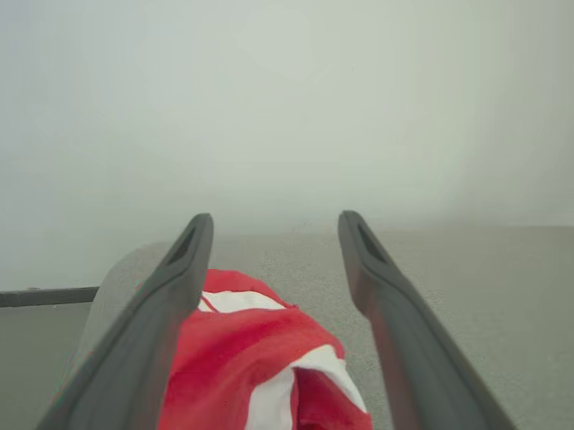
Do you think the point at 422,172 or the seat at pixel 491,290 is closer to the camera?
I'd say the seat at pixel 491,290.
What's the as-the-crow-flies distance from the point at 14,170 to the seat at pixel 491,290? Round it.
About 86 centimetres apart.
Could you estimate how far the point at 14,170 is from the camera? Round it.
Maybe 58 centimetres.
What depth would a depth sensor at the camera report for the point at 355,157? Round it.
About 75 centimetres.
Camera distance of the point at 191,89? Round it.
60 centimetres, roughly.
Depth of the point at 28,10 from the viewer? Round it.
Estimated at 48 centimetres.
